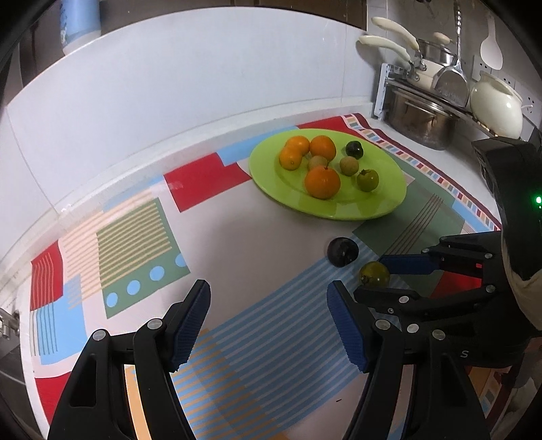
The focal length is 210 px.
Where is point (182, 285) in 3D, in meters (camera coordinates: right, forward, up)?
(-0.079, 0.175, -0.051)

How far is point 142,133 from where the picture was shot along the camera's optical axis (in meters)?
0.223

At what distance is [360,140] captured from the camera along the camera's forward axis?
0.309 metres

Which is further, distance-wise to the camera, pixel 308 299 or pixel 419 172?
pixel 419 172

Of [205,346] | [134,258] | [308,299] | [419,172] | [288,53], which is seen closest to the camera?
[205,346]

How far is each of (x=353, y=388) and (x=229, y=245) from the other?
0.558 ft

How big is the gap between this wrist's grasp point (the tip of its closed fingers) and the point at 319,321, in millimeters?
59

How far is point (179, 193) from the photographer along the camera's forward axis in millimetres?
255

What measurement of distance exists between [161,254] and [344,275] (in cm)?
18.3

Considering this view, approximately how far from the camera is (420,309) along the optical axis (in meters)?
0.088

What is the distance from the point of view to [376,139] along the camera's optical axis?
0.361m

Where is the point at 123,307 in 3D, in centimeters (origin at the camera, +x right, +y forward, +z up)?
(-14.2, 15.7, -7.6)

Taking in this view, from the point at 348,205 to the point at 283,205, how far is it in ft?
0.241

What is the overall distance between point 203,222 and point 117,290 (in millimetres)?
124

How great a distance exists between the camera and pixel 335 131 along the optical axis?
0.327m

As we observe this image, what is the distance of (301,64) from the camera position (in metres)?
0.279

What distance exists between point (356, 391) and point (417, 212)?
227 mm

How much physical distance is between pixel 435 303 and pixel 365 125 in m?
0.436

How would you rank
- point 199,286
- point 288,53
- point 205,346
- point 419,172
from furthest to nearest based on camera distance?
point 419,172
point 288,53
point 205,346
point 199,286

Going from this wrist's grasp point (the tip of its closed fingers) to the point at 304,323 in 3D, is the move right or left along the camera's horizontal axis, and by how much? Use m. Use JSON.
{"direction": "right", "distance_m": 0.028}

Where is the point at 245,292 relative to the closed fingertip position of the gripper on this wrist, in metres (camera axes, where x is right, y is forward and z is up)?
(-0.019, 0.039, -0.019)

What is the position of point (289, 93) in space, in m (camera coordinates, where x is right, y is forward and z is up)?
(0.036, 0.312, 0.243)

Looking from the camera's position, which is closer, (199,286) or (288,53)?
(199,286)

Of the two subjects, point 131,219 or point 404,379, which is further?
point 131,219

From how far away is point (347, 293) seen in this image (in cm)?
9.7

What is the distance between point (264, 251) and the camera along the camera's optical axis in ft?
0.647

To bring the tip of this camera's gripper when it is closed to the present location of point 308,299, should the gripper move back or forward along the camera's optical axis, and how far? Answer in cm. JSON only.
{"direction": "forward", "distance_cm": 3.4}
